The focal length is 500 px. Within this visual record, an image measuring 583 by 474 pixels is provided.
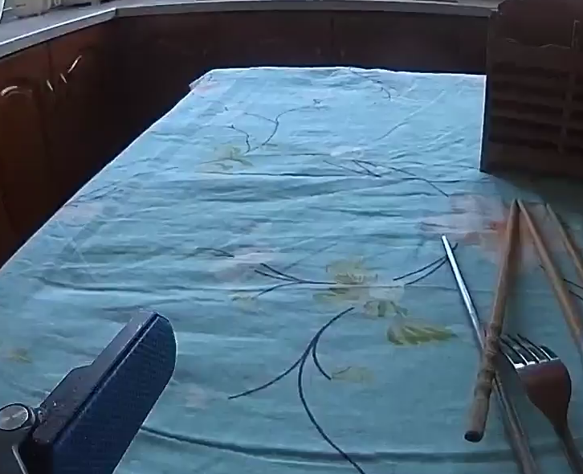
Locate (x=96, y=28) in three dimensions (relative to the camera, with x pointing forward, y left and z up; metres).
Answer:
(1.331, 0.615, 0.600)

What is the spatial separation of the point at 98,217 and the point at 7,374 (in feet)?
0.513

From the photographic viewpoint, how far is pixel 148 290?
0.277 meters

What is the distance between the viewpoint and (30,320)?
24.9cm

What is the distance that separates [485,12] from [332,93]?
0.896 m

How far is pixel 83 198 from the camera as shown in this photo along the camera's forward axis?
1.212 feet

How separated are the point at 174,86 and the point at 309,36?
0.460 meters

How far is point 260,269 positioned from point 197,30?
129.4 centimetres

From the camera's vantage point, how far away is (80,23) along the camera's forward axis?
1239 millimetres

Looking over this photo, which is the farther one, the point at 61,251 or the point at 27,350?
the point at 61,251

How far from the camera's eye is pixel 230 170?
41.0cm

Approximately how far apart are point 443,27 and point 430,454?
4.377 feet

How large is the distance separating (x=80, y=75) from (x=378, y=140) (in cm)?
113.5

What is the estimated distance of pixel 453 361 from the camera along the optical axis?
8.62 inches

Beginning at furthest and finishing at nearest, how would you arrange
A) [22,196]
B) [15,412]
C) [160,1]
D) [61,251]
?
[160,1] → [22,196] → [61,251] → [15,412]

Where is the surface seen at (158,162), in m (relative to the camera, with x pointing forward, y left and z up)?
(0.430, 0.120, 0.063)

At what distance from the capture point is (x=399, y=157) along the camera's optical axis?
423 mm

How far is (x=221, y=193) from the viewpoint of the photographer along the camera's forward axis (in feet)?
1.232

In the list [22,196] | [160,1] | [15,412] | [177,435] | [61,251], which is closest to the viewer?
[15,412]

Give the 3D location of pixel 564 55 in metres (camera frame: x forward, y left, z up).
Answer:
(0.321, -0.209, 0.138)

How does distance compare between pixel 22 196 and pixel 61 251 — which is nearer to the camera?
pixel 61 251

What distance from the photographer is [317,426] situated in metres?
0.194

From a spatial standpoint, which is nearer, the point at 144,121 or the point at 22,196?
the point at 22,196
